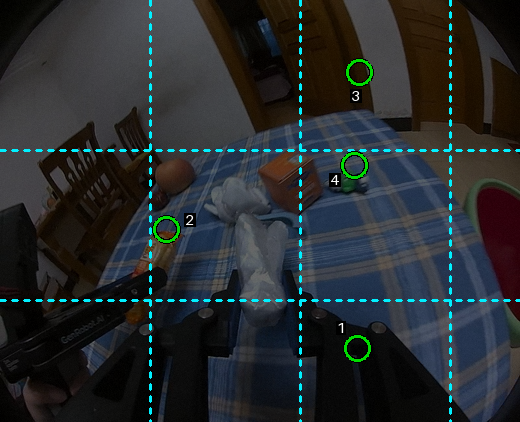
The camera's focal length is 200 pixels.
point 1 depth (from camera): 6.3 cm.
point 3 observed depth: 96.4 cm.
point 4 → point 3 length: 136.4 cm.
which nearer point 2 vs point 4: Point 4.
